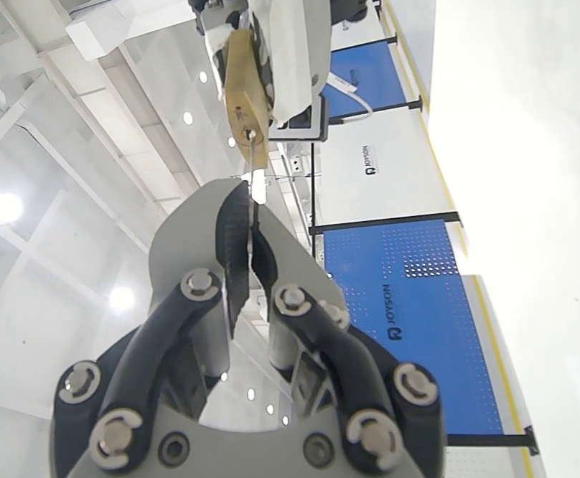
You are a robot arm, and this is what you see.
Prompt: What's the distance from my viewpoint to the spot at pixel x=436, y=39? (in meters) Round it. Digits only.
Response: 0.6

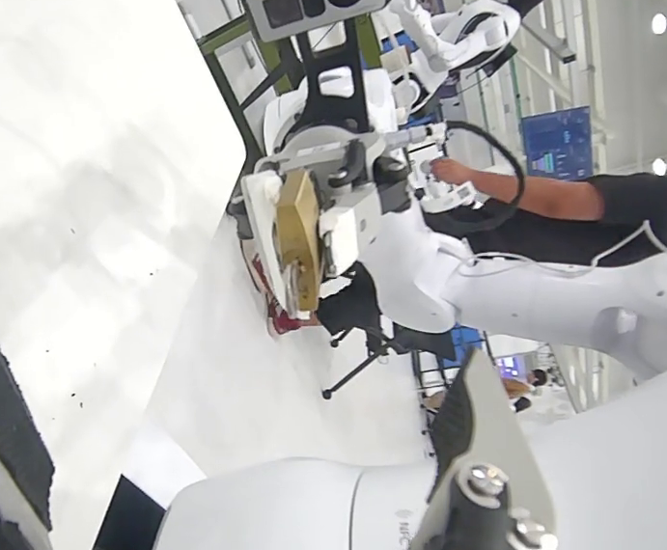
Prompt: What's the distance from my viewpoint to the spot at pixel x=432, y=46? (in meters) Round it. Digits only.
Response: 2.2

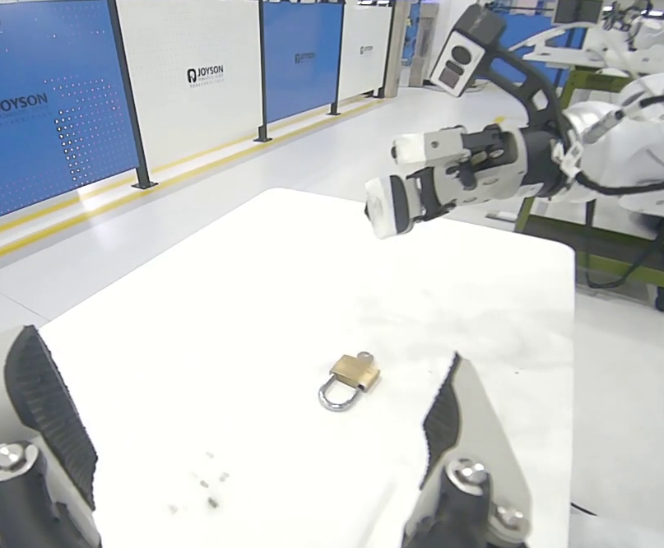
Prompt: What's the distance from my viewpoint to the spot at pixel x=143, y=228? (in meters) Round it. Digits only.
Response: 2.1

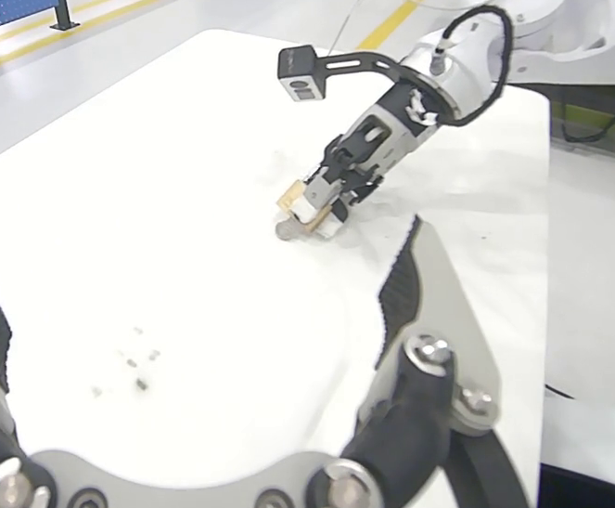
Prompt: What's the distance from my viewpoint to the spot at pixel x=108, y=322? (in meters) Round it. Digits only.
Response: 0.3

